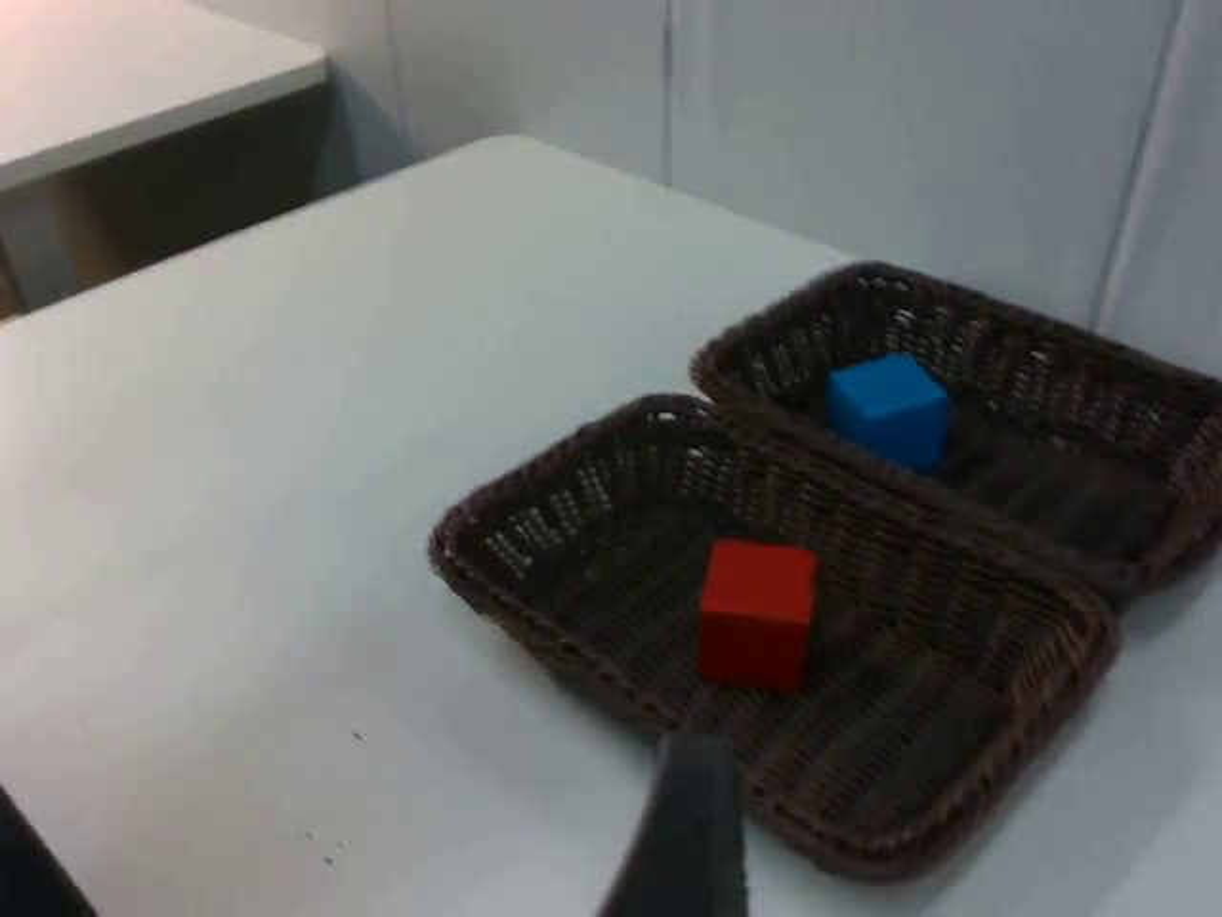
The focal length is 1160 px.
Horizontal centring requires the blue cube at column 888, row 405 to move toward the left.
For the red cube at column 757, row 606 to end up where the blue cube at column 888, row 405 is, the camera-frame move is 8.7 cm right, 10.0 cm up and 11.2 cm forward.
